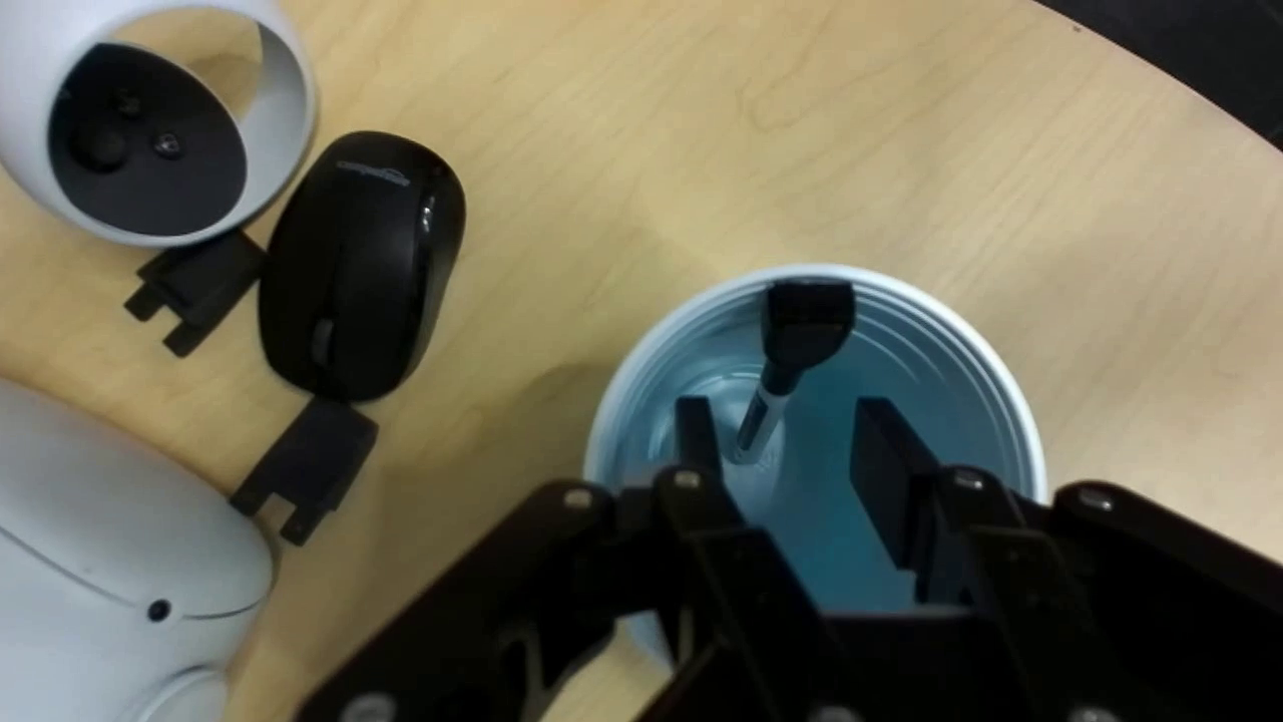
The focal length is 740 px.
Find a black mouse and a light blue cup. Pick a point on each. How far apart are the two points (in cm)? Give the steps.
Black mouse: pixel (367, 237), depth: about 24.8 cm
Light blue cup: pixel (915, 359), depth: about 17.5 cm
Gap in the image plane: about 16.4 cm
Depth gap = 24.8 - 17.5 = 7.3 cm
Distance = sqrt(gap in the image plane^2 + depth gap^2) = sqrt(16.4^2 + 7.3^2) = 18.0 cm
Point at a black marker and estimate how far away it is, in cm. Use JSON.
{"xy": [808, 309], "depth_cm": 15.5}
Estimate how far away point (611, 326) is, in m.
0.277
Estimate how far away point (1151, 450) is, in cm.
27.4
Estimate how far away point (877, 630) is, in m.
0.093
